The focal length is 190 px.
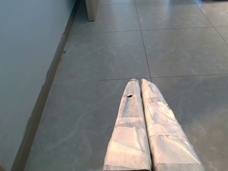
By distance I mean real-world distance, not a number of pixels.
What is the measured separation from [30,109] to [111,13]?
53.19 inches

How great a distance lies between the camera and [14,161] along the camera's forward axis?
2.435 ft

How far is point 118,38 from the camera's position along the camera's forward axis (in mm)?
1551

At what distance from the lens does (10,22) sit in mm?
801

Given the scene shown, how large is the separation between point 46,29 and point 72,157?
77.1cm

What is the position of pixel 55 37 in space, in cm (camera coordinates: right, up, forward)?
(-39.1, 32.1, 134.6)

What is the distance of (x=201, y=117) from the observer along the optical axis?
36.80 inches

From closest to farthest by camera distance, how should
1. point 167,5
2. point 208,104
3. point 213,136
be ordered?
point 213,136 → point 208,104 → point 167,5

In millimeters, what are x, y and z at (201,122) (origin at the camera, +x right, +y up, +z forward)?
(420, -176, 911)

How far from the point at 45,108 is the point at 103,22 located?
1.047 m

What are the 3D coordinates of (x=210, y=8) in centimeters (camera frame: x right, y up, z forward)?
(93.7, 75.1, 188.8)

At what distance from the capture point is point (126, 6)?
2033mm

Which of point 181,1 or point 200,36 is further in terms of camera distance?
point 181,1

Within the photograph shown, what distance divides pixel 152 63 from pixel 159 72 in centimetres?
10.8

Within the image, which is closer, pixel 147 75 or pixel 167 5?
pixel 147 75

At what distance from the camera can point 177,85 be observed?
1108mm

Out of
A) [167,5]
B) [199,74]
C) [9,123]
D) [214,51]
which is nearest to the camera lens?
[9,123]

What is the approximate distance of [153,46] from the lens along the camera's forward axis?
1430 millimetres

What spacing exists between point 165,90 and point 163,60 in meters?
0.301

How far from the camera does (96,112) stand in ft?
3.283

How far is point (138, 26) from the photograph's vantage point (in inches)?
66.48

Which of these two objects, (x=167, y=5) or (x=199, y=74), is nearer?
(x=199, y=74)

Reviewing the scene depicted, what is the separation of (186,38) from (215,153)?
0.971 m
